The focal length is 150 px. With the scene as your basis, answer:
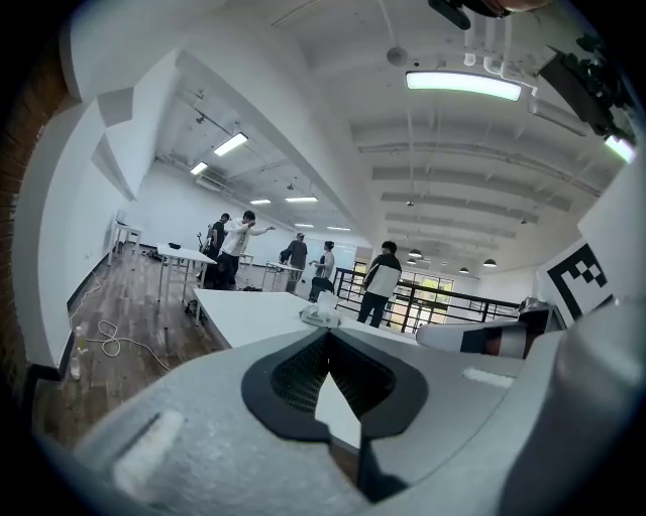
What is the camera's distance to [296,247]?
362.1 cm

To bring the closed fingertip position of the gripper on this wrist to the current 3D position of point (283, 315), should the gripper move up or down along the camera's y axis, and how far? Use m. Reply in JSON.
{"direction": "down", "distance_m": 0.193}

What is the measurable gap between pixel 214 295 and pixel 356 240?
549.8 cm

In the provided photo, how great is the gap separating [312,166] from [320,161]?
19.9 cm

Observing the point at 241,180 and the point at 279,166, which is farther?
the point at 241,180

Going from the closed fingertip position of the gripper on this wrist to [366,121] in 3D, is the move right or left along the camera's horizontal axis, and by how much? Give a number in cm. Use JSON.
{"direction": "right", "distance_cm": 69.4}

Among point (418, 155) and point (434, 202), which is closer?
point (418, 155)

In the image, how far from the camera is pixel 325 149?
1.827 metres

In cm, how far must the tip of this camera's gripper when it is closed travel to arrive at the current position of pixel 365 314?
251.6

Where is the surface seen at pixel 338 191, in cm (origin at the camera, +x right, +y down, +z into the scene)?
(22.5, -103.1, 235.2)

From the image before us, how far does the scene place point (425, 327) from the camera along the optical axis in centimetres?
12.8

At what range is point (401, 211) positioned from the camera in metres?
5.046

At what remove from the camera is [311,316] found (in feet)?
1.834

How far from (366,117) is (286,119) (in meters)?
1.578

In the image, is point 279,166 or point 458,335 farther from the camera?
point 279,166

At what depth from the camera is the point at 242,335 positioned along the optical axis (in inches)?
13.94

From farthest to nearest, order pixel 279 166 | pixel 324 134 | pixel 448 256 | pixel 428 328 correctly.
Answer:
pixel 448 256 → pixel 279 166 → pixel 324 134 → pixel 428 328

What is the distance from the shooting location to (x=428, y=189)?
3376 mm

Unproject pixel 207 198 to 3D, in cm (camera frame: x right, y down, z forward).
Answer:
(-434.6, -213.5, 463.5)

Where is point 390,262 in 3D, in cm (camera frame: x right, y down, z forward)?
(100.4, 11.0, 223.2)

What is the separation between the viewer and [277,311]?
0.611 m

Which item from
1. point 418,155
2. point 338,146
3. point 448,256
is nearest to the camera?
point 338,146

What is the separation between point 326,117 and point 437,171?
106.17 inches

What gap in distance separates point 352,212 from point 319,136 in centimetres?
160.3

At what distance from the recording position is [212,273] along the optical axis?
6.104 feet

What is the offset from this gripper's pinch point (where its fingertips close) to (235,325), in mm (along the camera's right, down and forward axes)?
(-273, 154, 283)

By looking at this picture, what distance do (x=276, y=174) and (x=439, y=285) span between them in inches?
268.65
